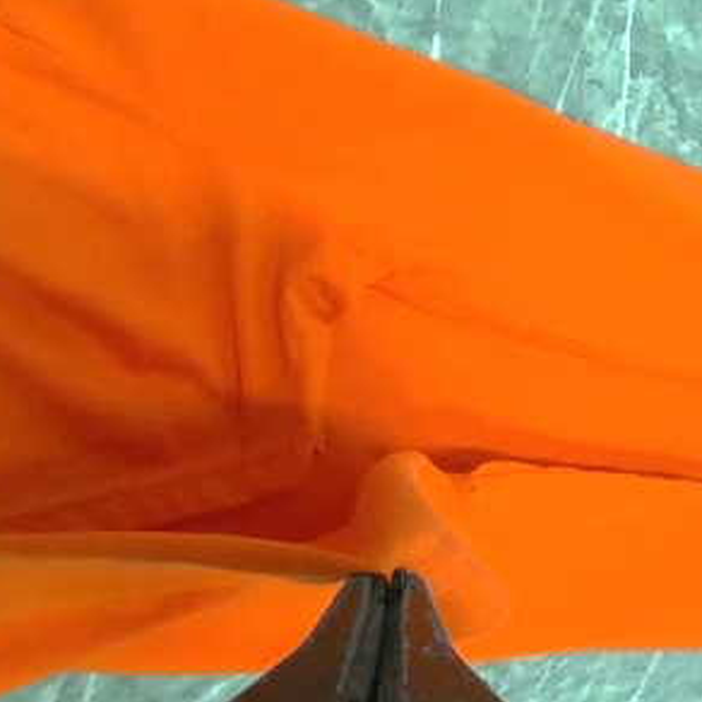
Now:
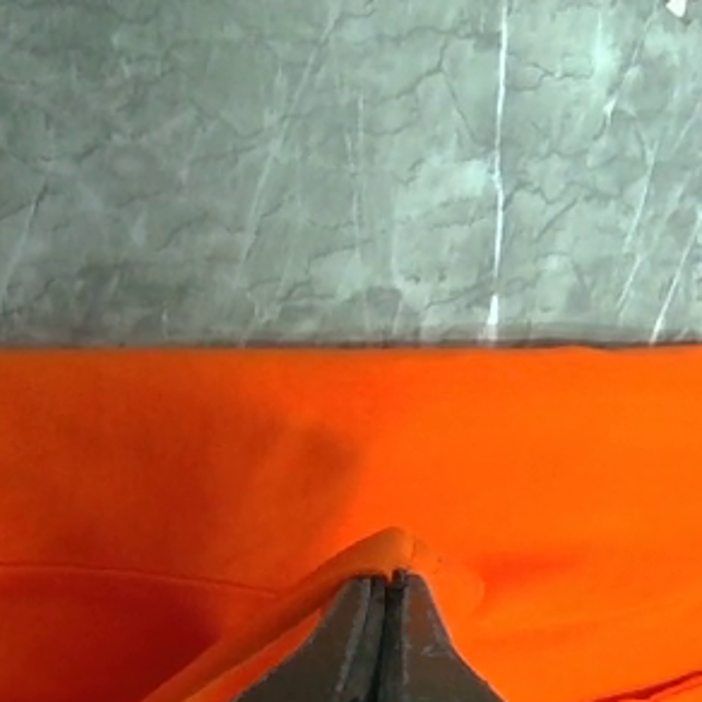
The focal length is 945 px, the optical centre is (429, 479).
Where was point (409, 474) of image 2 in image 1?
[374, 137]
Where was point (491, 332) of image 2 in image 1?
[435, 59]
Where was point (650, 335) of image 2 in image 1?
[554, 109]
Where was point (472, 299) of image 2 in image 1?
[421, 30]
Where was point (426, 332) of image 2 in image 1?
[390, 41]
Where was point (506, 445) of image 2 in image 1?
[444, 144]
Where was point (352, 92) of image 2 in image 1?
out of view
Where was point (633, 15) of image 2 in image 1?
out of view
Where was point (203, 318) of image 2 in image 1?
out of view
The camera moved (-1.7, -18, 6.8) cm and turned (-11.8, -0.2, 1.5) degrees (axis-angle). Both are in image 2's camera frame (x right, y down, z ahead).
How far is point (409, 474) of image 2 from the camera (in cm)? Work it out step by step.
Match in image 1: (374, 137)
Lens distortion: small
Without the rotation = (374, 137) rotated by (11.8, 0.2, -1.5) degrees = (359, -103)
Parallax in y = -103 - 474 = -577 px
Pixels from centre = -103 - 479 = -582 px
Depth = (focal length * move down - pixels from centre * move ahead) / parallax = (945 * (-18) - (-582) * 6.8) / (-577) = (-17010 - (-3957.6)) / (-577) = -13052.4 / (-577) = 22.6 cm
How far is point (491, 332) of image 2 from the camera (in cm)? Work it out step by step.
Match in image 1: (435, 59)
Lens distortion: small
Without the rotation = (435, 59) rotated by (11.8, 0.2, -1.5) degrees = (424, -202)
Parallax in y = -202 - 332 = -534 px
Pixels from centre = -202 - 479 = -681 px
Depth = (focal length * move down - pixels from centre * move ahead) / parallax = (945 * (-18) - (-681) * 6.8) / (-534) = (-17010 - (-4630.8)) / (-534) = -12379.2 / (-534) = 23.2 cm
